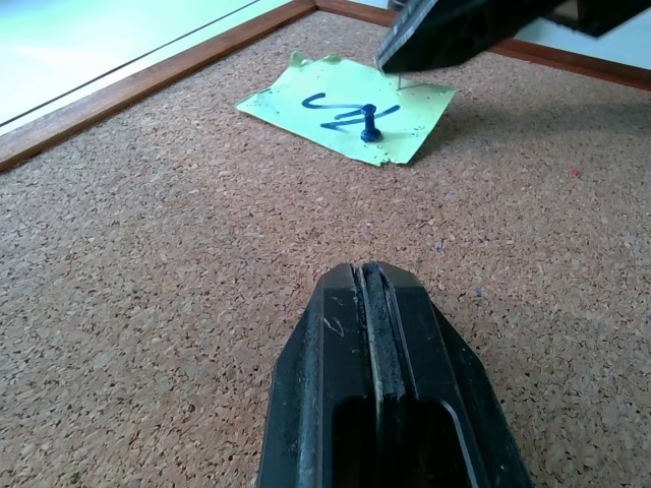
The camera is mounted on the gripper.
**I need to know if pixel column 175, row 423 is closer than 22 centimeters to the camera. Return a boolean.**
True

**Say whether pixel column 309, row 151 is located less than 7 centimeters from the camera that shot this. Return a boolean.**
False

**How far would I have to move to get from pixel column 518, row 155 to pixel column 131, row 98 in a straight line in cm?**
~16.3 centimeters

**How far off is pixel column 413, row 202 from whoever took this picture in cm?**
~13.5 centimeters

